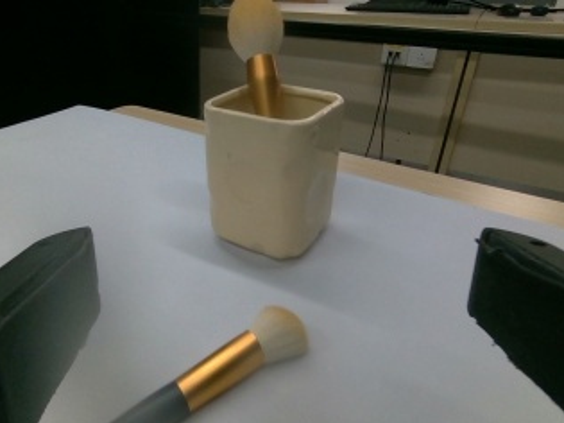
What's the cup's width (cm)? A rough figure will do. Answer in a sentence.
The cup has a width of 9 centimeters.
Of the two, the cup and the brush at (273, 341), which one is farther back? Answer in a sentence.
Of the pair the cup and the brush at (273, 341), the one farther out is the cup.
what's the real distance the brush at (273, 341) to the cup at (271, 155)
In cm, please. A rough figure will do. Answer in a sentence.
The brush at (273, 341) and the cup at (271, 155) sit about 11 centimeters from each other.
